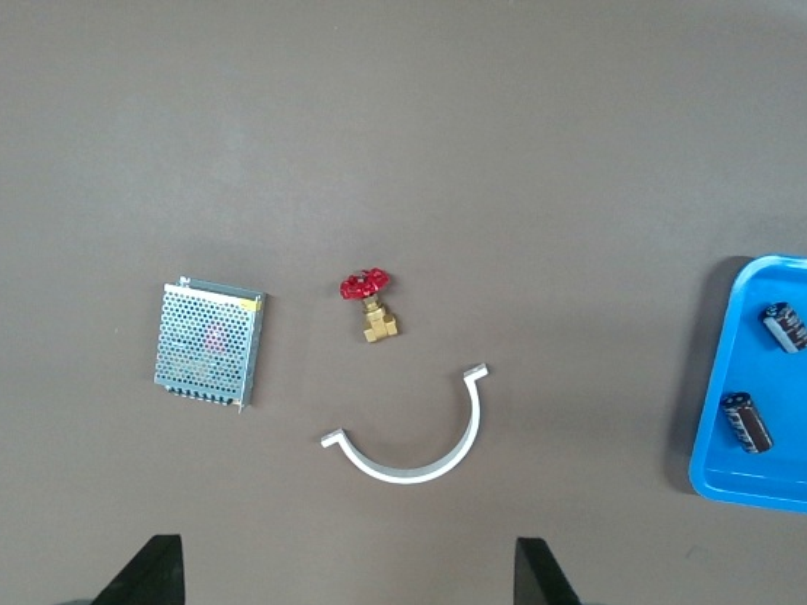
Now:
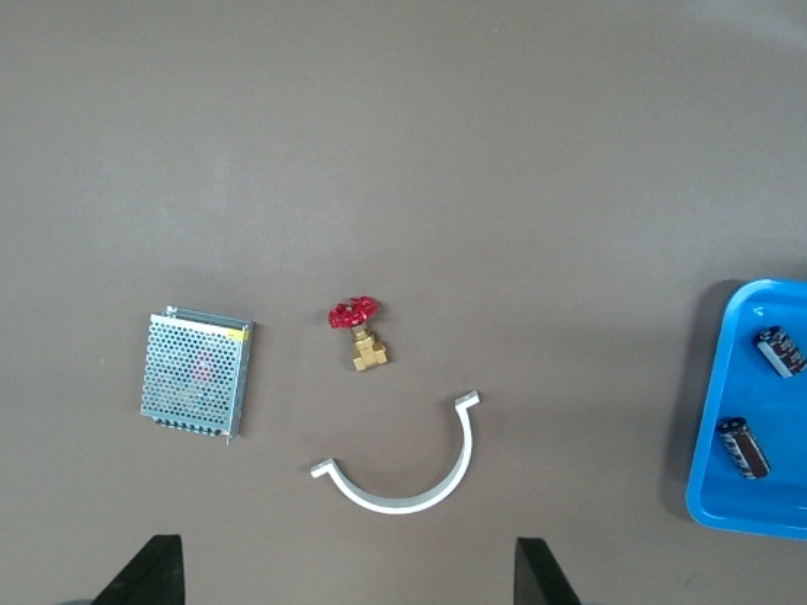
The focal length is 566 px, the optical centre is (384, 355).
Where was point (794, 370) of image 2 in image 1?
[800, 345]
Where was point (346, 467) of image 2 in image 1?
[355, 437]
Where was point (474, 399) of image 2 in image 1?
[483, 371]
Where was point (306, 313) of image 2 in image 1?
[317, 284]
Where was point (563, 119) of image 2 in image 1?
[575, 94]
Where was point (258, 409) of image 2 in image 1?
[269, 379]
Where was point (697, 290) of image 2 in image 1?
[705, 265]
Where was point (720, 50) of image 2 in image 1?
[735, 24]
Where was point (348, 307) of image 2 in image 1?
[359, 279]
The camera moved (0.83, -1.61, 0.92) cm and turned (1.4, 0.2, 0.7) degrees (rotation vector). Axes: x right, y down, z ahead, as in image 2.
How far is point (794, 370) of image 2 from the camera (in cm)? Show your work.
In image 1: (800, 345)
Lens distortion: small
With the camera's turn undone = (800, 345) rotated by (-1.4, -0.2, -0.7) degrees = (797, 354)
Shift in y = 354 - 370 = -16 px
Pixels from centre = 354 - 355 = -1 px
Depth = (focal length × move down - pixels from centre × move ahead) / shift = (566 × (-1.61) - (-1) × 0.92) / (-16) = (-911.26 - (-0.92)) / (-16) = -910.34 / (-16) = 56.9 cm
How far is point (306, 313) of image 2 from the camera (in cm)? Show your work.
In image 1: (317, 284)
Lens distortion: small
With the camera's turn undone = (317, 284) rotated by (-1.4, -0.2, -0.7) degrees = (314, 299)
Shift in y = 299 - 313 = -14 px
Pixels from centre = 299 - 355 = -56 px
Depth = (focal length × move down - pixels from centre × move ahead) / shift = (566 × (-1.61) - (-56) × 0.92) / (-14) = (-911.26 - (-51.52)) / (-14) = -859.74 / (-14) = 61.4 cm
